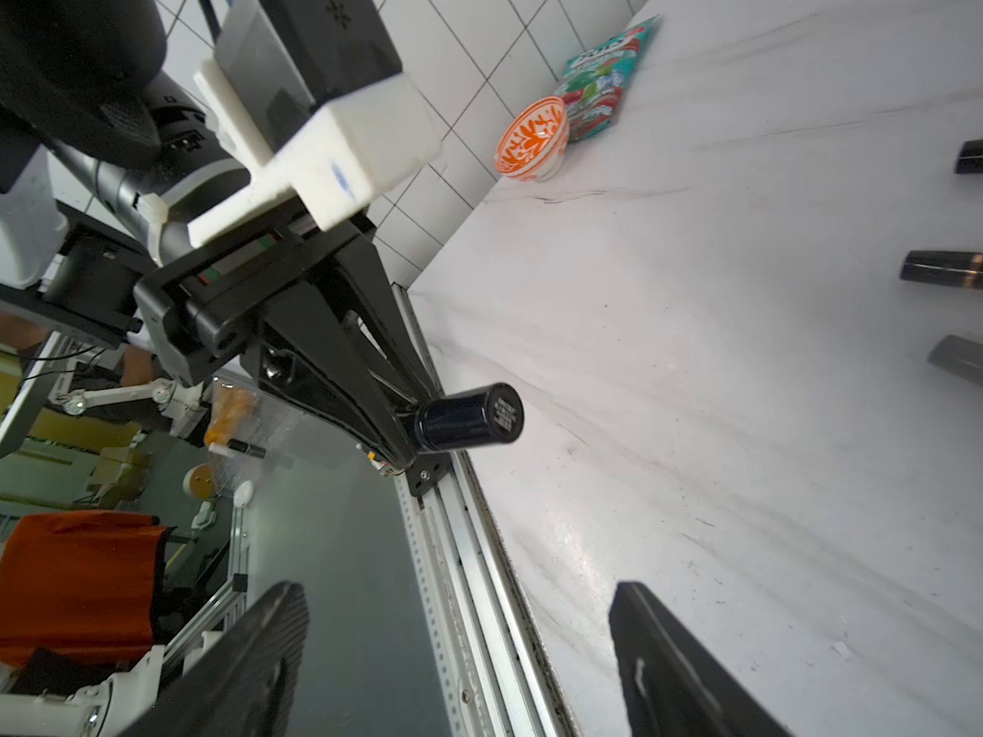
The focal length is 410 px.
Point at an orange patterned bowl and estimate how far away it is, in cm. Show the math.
Pixel: (532, 126)
Edge pixels: (522, 180), (545, 98)
Apparent size = sqrt((545 - 522)^2 + (180 - 98)^2) = 85 px
Physical size ≈ 12.0 cm
Depth = focal length * physical size / apparent size = 410 * 12.0 / 85 = 57.9 cm
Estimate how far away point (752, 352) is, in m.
0.330
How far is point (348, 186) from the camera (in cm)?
9.4
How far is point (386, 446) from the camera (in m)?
0.158
